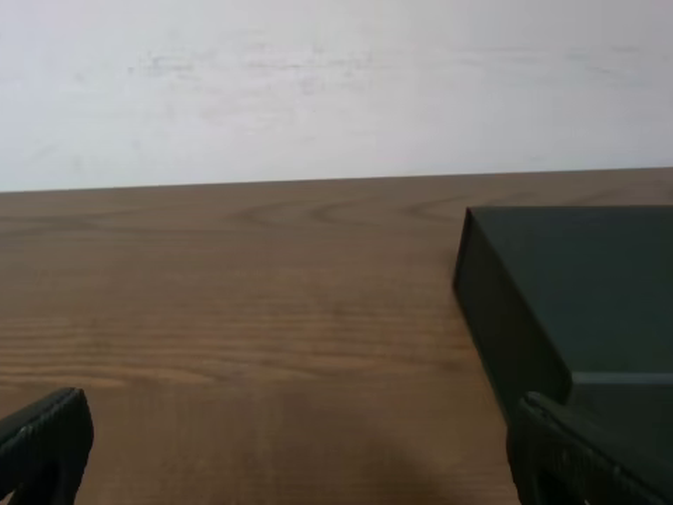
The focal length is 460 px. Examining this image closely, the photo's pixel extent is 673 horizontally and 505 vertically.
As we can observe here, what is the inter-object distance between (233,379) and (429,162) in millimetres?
444

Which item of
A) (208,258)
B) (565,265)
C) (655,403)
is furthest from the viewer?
(208,258)

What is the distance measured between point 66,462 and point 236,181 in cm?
57.6

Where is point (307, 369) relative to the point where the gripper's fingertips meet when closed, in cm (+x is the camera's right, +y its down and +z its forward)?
(-1.2, 5.1, 23.5)

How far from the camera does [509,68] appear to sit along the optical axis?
59.8cm

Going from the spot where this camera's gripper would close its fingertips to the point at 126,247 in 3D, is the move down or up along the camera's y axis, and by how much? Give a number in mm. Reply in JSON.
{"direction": "up", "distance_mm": 39}

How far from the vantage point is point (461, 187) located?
61.1 centimetres

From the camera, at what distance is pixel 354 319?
0.379 metres

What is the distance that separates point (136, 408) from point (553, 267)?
288 millimetres

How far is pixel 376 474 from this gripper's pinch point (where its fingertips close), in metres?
0.195

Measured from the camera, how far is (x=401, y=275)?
0.435 meters

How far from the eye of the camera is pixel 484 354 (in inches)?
13.37

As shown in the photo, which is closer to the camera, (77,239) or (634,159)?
(77,239)

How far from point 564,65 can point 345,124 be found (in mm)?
286

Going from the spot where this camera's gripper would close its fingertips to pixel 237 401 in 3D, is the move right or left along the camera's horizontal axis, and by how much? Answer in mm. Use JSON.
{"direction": "left", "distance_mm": 58}

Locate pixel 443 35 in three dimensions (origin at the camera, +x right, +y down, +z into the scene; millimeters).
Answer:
(130, -266, 570)

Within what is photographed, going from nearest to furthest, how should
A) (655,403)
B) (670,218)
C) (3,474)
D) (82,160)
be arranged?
(3,474) < (655,403) < (670,218) < (82,160)

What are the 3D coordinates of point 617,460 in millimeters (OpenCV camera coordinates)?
(40, 30, 69)

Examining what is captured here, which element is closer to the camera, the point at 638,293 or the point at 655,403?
the point at 655,403

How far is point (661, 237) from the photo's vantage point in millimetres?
341

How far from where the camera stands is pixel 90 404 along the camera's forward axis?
29.3 centimetres

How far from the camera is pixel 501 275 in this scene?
30.8cm

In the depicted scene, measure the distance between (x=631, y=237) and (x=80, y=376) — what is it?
0.406 m

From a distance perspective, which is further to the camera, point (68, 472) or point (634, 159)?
point (634, 159)

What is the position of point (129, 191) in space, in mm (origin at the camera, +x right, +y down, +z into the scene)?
(-275, -81, 582)

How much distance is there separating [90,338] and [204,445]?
0.477 feet

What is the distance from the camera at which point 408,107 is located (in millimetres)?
609
